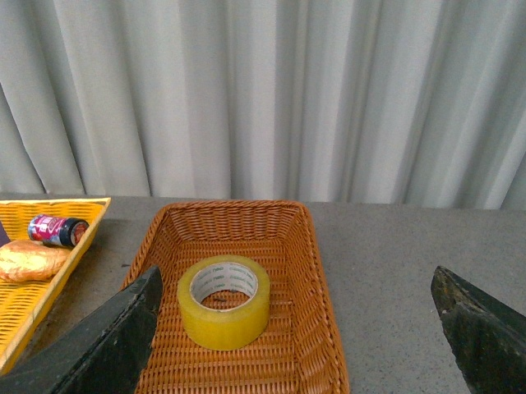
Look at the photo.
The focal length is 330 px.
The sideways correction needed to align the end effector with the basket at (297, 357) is 3.0 centimetres to the right.
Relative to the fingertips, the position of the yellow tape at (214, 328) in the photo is lower.
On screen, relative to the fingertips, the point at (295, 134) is higher.
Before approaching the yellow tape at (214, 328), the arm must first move 6.1 centimetres to the left and 22.4 centimetres down.
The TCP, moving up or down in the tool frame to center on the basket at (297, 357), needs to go 27.0 centimetres down.
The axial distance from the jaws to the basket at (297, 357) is 15.6 centimetres.
